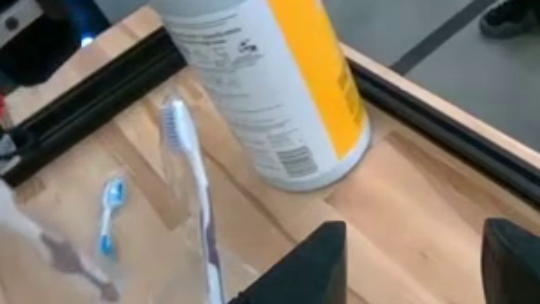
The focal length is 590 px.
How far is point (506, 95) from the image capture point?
1.571 metres

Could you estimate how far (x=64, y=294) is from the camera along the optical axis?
530mm

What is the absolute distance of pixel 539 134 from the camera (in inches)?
56.55

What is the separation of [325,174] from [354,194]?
0.093 ft

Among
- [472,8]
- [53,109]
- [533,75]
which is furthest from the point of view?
[472,8]

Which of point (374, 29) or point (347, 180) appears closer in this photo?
point (347, 180)

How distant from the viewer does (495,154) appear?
0.423 metres

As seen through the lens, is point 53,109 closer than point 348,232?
No

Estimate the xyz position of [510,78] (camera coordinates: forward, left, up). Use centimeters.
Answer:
(160.6, -68.7, 21.1)

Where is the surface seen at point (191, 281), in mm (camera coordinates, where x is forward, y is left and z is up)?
(483, 60, -102)

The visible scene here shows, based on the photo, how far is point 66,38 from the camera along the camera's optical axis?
0.298 metres

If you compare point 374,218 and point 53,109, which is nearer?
point 374,218

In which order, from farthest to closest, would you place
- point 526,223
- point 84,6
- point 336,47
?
1. point 84,6
2. point 336,47
3. point 526,223

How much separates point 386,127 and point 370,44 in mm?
1502

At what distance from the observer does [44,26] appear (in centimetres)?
29.4

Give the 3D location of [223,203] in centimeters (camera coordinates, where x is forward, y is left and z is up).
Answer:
(52.7, 3.7, -4.5)

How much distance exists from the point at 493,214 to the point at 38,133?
498mm

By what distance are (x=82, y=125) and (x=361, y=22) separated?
1.543 m

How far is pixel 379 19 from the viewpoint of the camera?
2026mm

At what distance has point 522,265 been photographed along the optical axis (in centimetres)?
8.5

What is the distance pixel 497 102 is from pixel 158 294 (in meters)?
1.322

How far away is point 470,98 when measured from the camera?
161.4 cm

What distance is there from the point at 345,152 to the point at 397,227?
7.6cm
